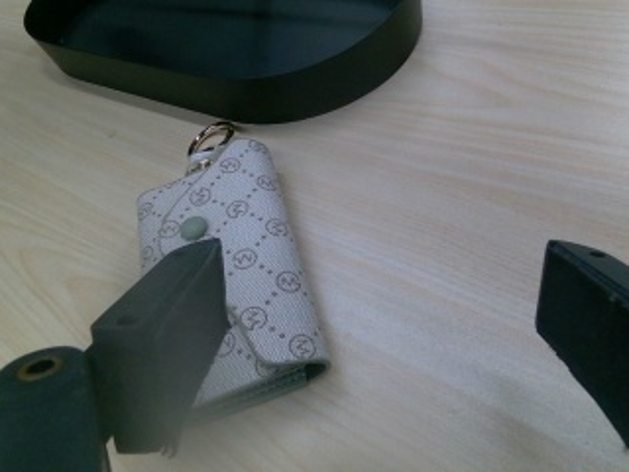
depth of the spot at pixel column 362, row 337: 151 mm
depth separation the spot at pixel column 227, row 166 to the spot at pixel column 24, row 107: 126 mm
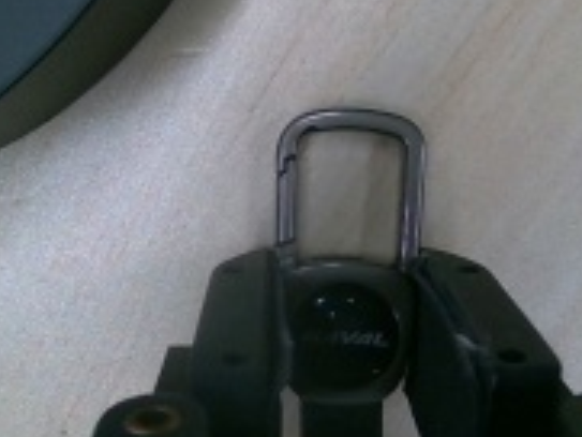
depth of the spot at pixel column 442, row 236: 105 mm
